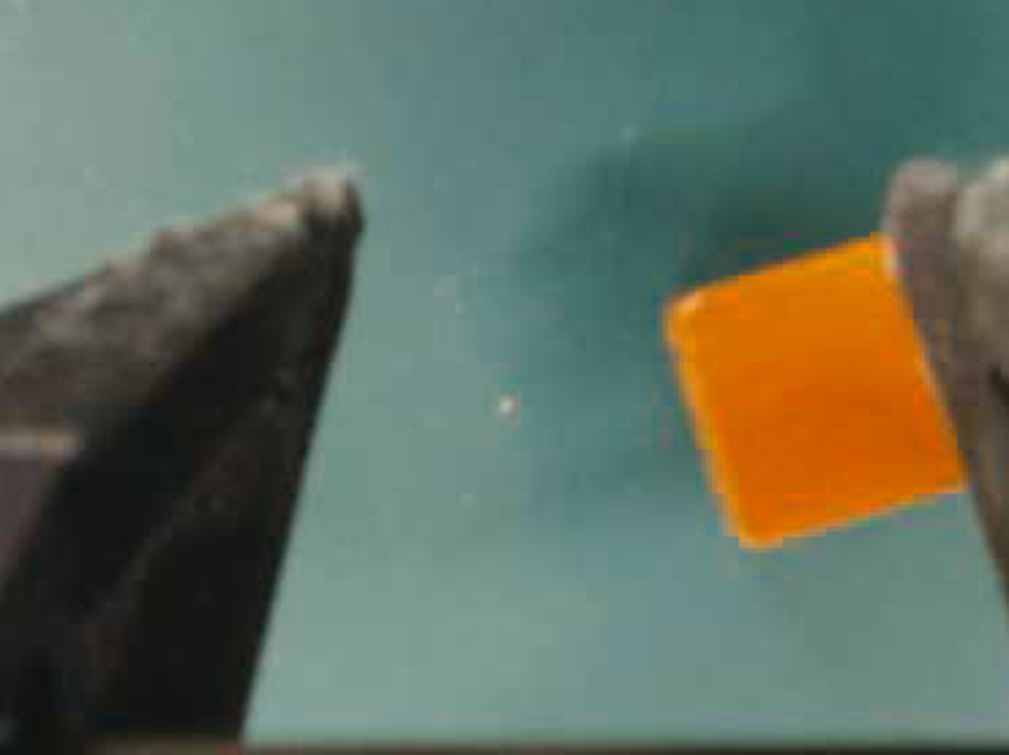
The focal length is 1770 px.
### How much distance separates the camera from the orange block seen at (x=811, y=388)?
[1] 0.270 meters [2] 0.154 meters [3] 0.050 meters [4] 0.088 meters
2

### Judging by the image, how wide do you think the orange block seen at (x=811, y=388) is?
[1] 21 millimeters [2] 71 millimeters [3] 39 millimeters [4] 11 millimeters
1

